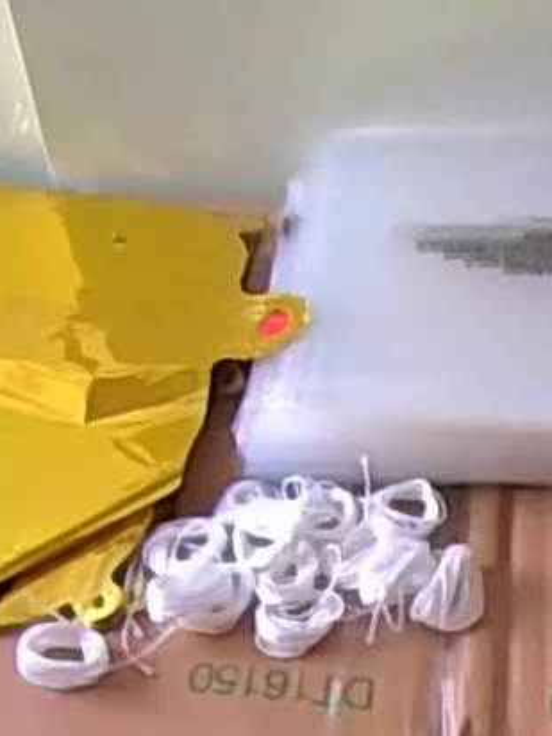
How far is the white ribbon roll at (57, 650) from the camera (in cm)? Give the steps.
Edges: (15, 654), (110, 654)
Actual size ≈ 3.3 cm
Size in the image = 110 - 15 = 95 px
Focal length ≈ 1290 px
Distance from the camera = focal length · actual size / size in the image = 1290 · 3.3 / 95 = 44.8 cm
